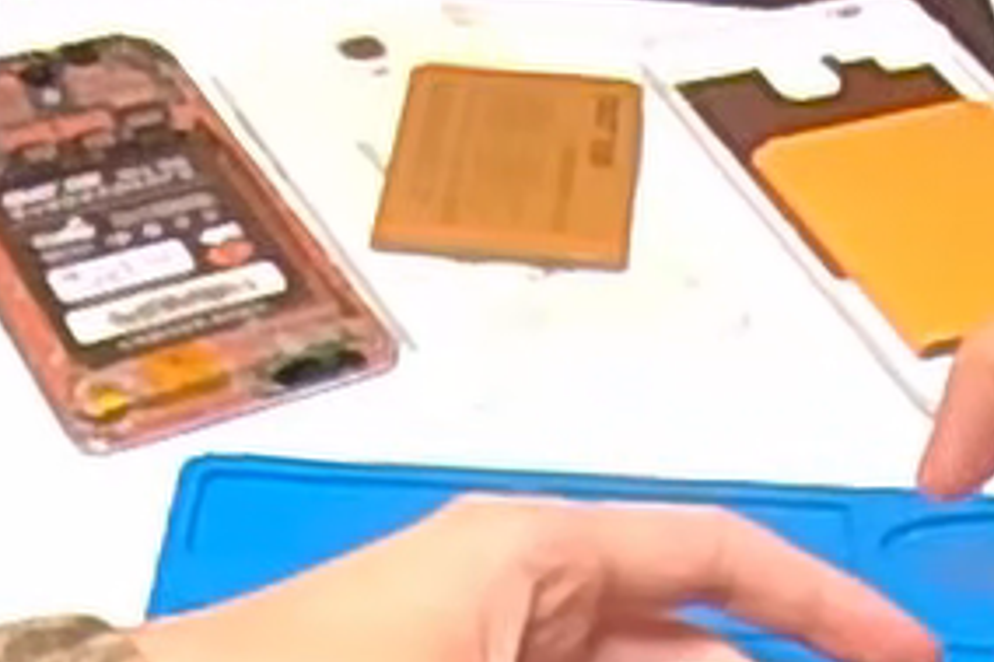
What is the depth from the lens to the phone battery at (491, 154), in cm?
54.0
